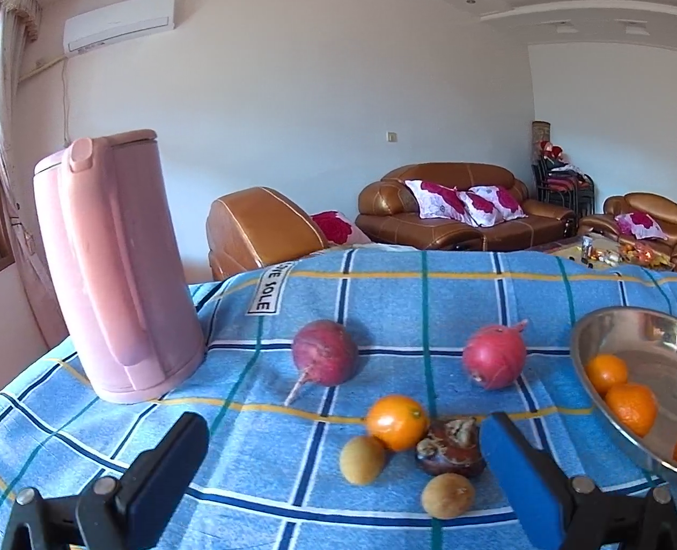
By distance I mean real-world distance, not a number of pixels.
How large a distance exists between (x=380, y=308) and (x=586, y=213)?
163.14 inches

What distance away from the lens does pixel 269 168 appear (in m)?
2.316

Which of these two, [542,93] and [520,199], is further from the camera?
[542,93]

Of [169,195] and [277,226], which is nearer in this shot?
[277,226]

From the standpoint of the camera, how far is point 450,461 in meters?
0.149

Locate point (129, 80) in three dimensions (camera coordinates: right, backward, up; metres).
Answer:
(-1.422, -1.638, 1.417)

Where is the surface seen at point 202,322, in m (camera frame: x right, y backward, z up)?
(-0.159, -0.359, -0.052)

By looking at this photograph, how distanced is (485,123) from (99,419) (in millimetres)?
3959

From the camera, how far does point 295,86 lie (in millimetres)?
2226

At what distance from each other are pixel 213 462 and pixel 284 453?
0.050 m

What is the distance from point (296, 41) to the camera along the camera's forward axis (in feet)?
6.928

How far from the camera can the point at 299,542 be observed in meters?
0.126

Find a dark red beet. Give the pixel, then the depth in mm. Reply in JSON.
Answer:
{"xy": [324, 352], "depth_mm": 233}

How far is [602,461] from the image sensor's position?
135 mm

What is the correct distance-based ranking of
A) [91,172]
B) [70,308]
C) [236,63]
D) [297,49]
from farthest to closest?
[297,49]
[236,63]
[70,308]
[91,172]

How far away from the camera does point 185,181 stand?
2.049 m

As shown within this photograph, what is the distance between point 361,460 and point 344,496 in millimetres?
25

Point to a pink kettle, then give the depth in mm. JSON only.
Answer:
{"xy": [116, 266], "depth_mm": 168}

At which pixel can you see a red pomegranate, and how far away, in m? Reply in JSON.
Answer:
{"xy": [495, 356], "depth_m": 0.209}

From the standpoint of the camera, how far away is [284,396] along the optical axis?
0.235 m

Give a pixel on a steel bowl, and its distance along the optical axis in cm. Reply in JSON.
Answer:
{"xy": [615, 325], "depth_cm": 23.9}

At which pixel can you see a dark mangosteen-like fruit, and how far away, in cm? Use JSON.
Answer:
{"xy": [451, 447], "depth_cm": 15.5}
